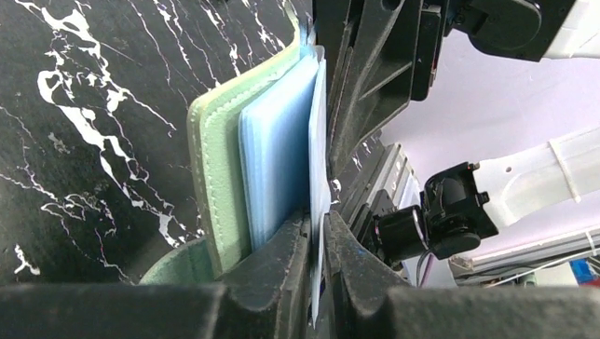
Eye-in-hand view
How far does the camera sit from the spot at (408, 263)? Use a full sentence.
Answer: Looking through the camera, the spot at (408, 263) is about 58.2 cm away.
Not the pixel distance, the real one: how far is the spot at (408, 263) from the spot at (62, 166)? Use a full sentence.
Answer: The estimated distance from the spot at (62, 166) to the spot at (408, 263) is 48.3 cm.
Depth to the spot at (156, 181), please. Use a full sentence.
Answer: The spot at (156, 181) sits 26.5 cm from the camera.
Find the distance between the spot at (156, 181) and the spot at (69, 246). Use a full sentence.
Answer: Measured in 3D, the distance from the spot at (156, 181) to the spot at (69, 246) is 7.1 cm.
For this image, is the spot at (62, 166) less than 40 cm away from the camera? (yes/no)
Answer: yes
